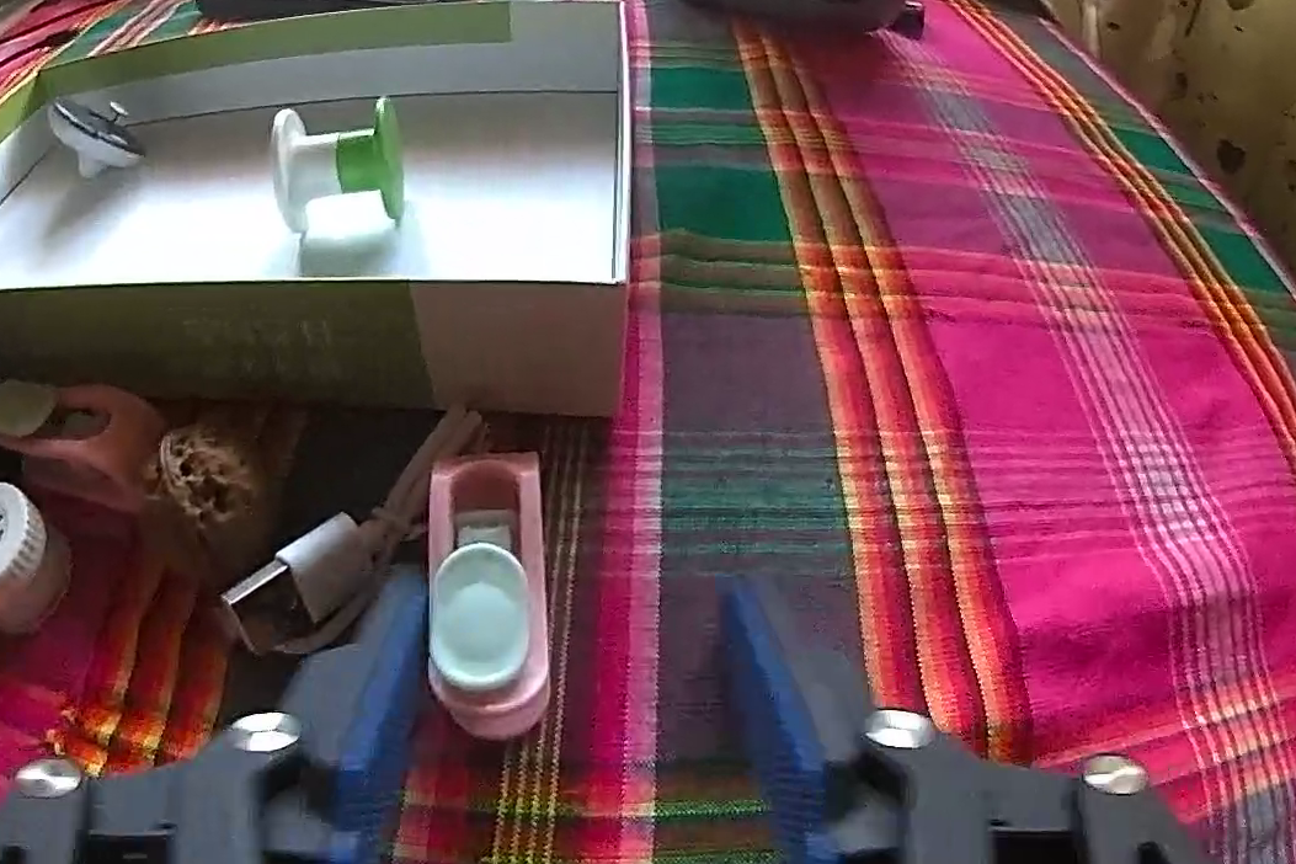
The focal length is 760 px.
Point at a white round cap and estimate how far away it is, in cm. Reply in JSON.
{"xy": [478, 627], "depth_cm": 10.4}
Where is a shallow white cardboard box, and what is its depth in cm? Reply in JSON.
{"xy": [478, 321], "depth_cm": 13.2}
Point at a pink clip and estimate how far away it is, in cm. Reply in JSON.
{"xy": [499, 483], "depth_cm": 12.2}
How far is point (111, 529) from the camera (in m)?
0.14
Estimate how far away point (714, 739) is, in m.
0.11
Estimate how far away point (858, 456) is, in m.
0.15
